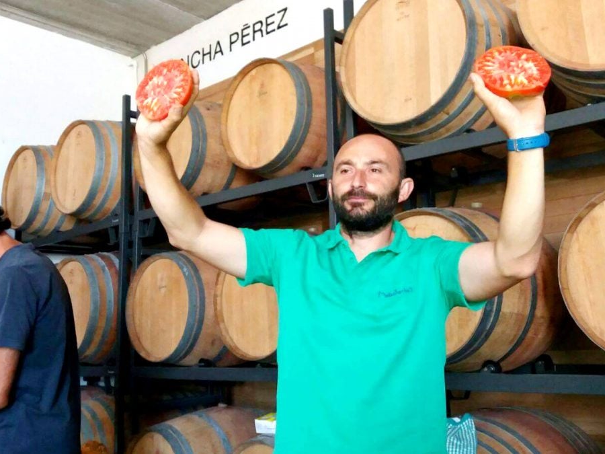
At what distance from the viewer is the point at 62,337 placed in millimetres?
2537

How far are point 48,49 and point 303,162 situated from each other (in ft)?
11.7

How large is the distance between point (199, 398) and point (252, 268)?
283 cm

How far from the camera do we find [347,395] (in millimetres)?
1550

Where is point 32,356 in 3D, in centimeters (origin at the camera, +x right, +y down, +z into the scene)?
(-101, 49, 246)

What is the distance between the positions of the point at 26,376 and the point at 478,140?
1932mm

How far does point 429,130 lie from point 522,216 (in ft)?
4.16

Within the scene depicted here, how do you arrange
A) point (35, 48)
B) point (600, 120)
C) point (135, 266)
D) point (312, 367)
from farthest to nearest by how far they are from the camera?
1. point (35, 48)
2. point (135, 266)
3. point (600, 120)
4. point (312, 367)

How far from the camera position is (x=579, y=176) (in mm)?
3101

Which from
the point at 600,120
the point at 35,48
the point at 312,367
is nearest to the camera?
the point at 312,367

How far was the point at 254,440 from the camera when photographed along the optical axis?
3.04 meters

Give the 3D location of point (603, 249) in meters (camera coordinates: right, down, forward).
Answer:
(0.97, 0.07, 2.10)

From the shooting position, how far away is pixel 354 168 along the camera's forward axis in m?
1.77

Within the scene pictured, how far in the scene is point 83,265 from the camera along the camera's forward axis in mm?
4175

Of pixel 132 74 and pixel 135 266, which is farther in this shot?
pixel 132 74

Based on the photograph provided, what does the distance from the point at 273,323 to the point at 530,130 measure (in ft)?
6.17

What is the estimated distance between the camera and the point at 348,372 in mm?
1565

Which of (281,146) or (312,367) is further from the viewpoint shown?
(281,146)

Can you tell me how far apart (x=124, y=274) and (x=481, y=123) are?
2.44m

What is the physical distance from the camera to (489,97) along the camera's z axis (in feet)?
4.70

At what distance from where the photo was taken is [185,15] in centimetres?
547

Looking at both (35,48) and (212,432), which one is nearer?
(212,432)

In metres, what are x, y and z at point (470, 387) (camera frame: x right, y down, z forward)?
(0.65, 0.62, 2.53)
